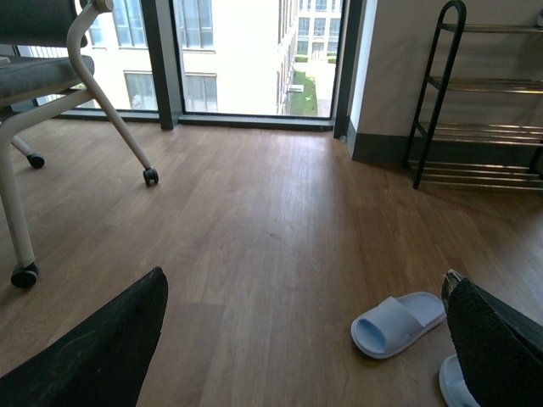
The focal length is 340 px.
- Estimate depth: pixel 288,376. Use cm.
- 56 cm
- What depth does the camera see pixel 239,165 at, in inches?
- 50 in
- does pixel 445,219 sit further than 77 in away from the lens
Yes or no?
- No
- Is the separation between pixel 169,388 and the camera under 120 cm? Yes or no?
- Yes
